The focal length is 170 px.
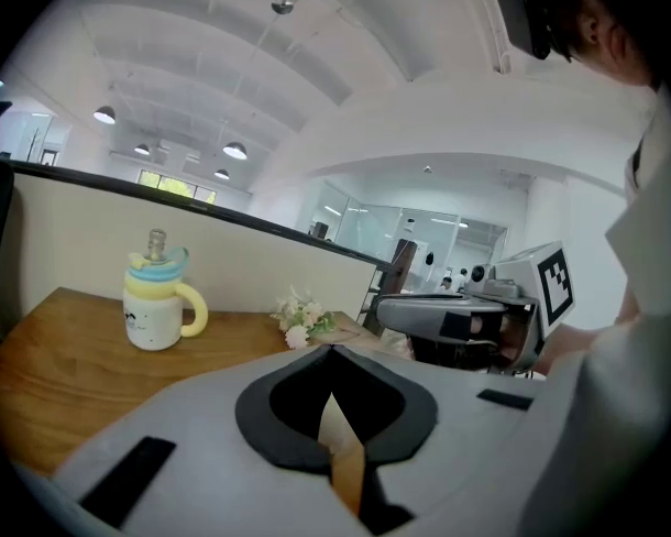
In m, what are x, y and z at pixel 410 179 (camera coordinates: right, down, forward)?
(1.593, -1.851, 3.049)

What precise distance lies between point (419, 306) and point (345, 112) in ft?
11.04

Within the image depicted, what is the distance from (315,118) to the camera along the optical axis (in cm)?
276.5

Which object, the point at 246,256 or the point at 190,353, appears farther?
the point at 246,256

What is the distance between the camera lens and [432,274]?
2856 mm

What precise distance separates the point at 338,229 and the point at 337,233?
10.8 centimetres

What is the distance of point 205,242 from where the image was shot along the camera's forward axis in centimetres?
36.5

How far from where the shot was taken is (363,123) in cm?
189.7

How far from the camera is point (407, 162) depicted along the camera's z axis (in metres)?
1.63

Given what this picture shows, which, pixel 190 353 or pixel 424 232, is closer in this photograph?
pixel 190 353

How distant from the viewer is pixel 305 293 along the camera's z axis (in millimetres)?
634

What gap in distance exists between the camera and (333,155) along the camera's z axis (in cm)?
226.2

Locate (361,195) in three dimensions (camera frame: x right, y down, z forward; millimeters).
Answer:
(657, -1840, 3915)

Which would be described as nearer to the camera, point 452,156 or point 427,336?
point 427,336

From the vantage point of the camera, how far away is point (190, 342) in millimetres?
264

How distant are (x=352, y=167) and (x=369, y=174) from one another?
70.32 inches

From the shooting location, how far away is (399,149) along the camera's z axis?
1545 millimetres

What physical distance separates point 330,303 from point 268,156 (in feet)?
17.00

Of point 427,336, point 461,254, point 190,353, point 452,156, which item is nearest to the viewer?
point 427,336

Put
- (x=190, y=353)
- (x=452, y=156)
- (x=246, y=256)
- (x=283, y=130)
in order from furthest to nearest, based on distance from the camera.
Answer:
(x=283, y=130)
(x=452, y=156)
(x=246, y=256)
(x=190, y=353)

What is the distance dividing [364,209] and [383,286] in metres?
3.10

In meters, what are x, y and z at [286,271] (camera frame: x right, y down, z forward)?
(-0.169, 0.010, 0.557)

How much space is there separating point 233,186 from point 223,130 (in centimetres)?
200.2
